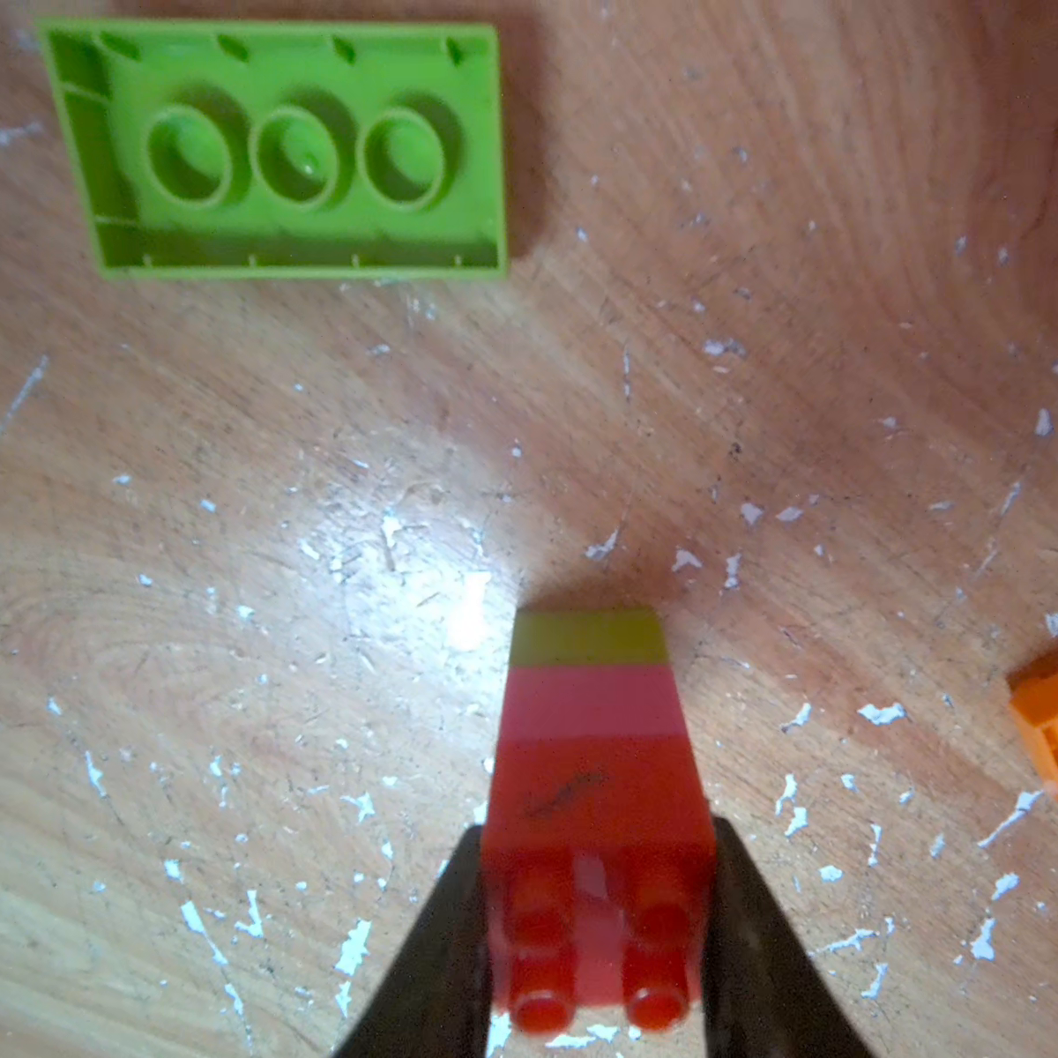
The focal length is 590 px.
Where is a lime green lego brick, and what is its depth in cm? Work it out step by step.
Location: (559, 637)
Endpoints: (512, 638), (663, 636)
Size in the image = √((663 − 512)² + (638 − 636)²) = 151 px
True size ≈ 3.0 cm
Distance = focal length × true size ÷ size in the image = 590 × 3.0 ÷ 151 = 11.7 cm
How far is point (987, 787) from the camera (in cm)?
15.0
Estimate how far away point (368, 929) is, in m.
0.159
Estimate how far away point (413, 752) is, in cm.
13.9
